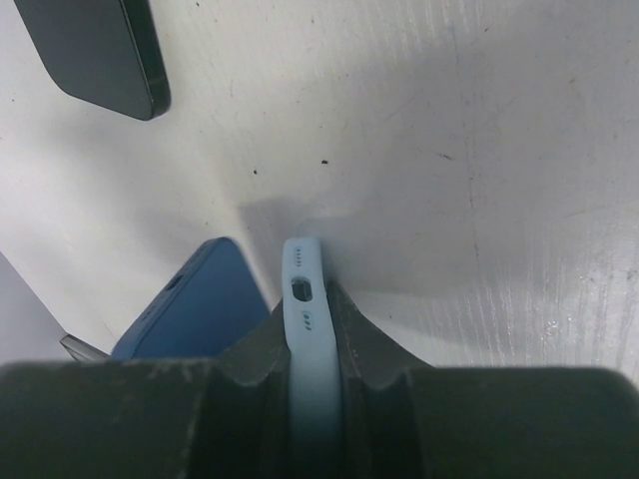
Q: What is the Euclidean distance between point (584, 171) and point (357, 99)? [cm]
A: about 5.3 centimetres
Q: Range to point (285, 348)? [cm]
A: about 8.0 centimetres
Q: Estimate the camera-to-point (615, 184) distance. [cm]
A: about 7.7 centimetres
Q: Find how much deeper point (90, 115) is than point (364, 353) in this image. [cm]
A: about 9.5 centimetres
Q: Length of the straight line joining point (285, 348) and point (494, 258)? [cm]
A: about 6.0 centimetres
